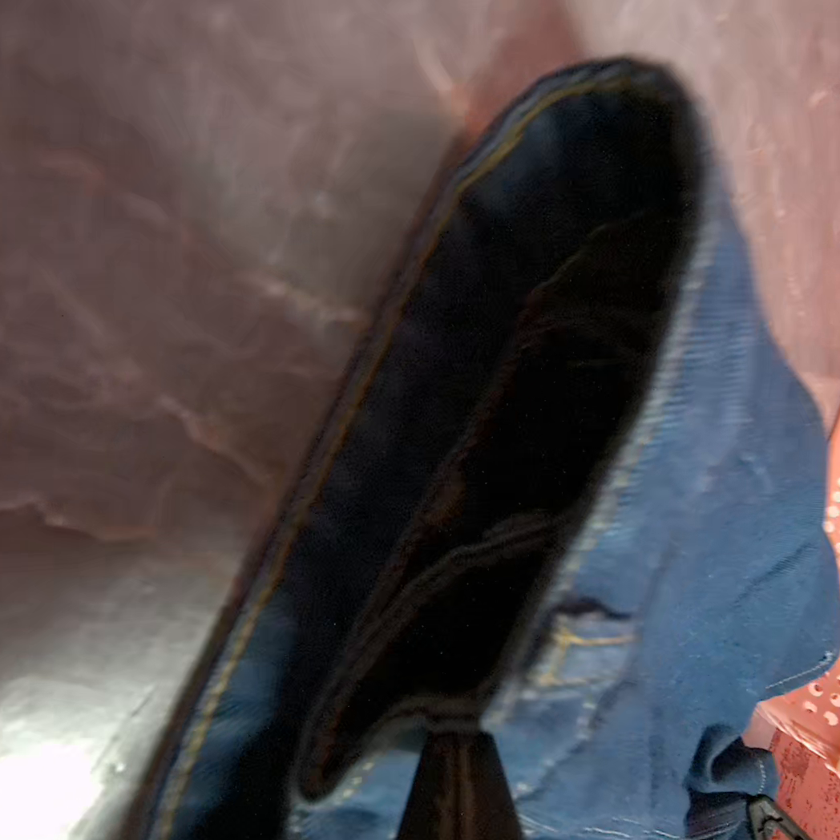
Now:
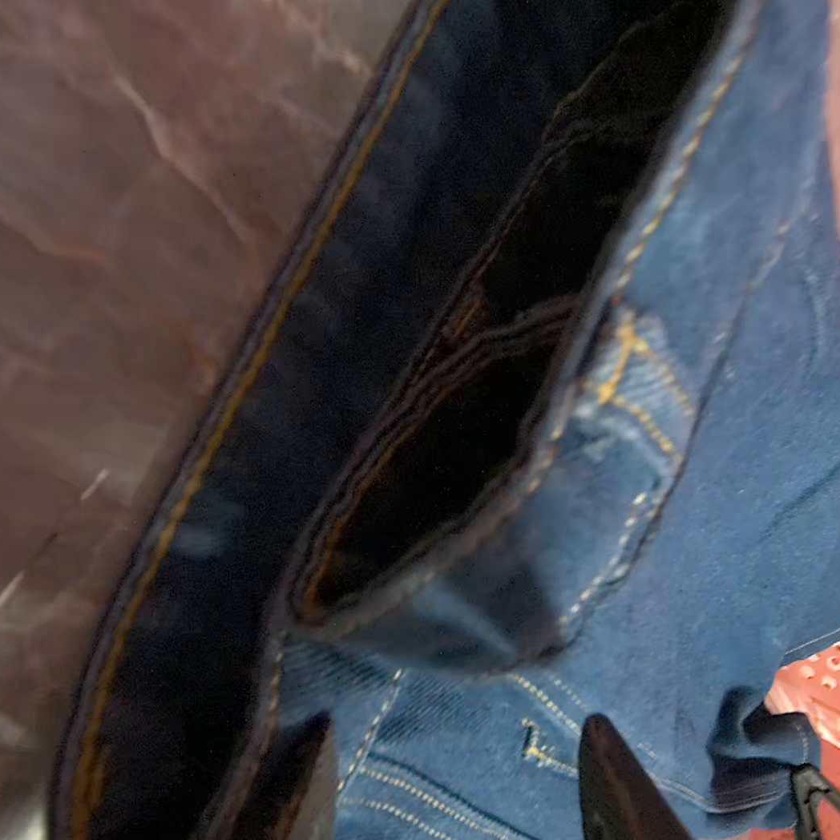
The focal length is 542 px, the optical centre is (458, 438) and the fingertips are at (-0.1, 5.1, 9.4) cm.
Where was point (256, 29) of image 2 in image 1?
[270, 320]
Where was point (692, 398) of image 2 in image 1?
[635, 619]
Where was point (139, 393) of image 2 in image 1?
[176, 620]
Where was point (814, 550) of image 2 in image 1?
[783, 616]
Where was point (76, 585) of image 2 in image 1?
[132, 773]
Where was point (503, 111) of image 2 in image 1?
[485, 312]
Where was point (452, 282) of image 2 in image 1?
[435, 472]
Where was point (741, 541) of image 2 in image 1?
[713, 611]
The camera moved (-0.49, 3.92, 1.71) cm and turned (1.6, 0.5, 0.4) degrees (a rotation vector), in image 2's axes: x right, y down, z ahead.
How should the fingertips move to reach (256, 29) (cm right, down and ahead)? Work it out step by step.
Same point in image 1: (270, 320)
Lens distortion: small
Corrected for the turn = (270, 320) rotated by (-1.6, -0.5, -0.4) degrees = (265, 337)
Disparity in y = 337 - 29 = 308 px
Pixels from centre = 337 - 438 = -101 px
Depth = (focal length × move down - pixels from centre × move ahead) / disparity = (542 × 3.92 - (-101) × 1.71) / 308 = (2124.64 - (-172.71)) / 308 = 2297.35 / 308 = 7.5 cm
Right of the camera ≈ -2.8 cm
Down from the camera ≈ -5.3 cm
From the fingertips = (right, down, depth) - fingertips = (-2.8, -5.3, 7.5) - (-0.1, 5.1, 9.4) = (-2.7, -10.4, -1.9) cm
Between the fingers? no
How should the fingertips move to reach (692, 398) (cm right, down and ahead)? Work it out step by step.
Same point in image 1: (635, 619)
Lens distortion: small
Corrected for the turn = (635, 619) rotated by (-1.6, -0.5, -0.4) degrees = (633, 634)
Disparity in y = 634 - 398 = 236 px
Pixels from centre = 634 - 438 = 196 px
Depth = (focal length × move down - pixels from centre × move ahead) / disparity = (542 × 3.92 - 196 × 1.71) / 236 = (2124.64 - 335.16) / 236 = 1789.48 / 236 = 7.6 cm
Right of the camera = (x - centre x) × depth / focal length = (692 - 458) × 7.6 / 542 = 3.3 cm
Down from the camera = (y - centre y) × depth / focal length = (398 - 438) × 7.6 / 542 = -0.6 cm
From the fingertips = (right, down, depth) - fingertips = (3.3, -0.6, 7.6) - (-0.1, 5.1, 9.4) = (3.4, -5.7, -1.8) cm
Between the fingers? no
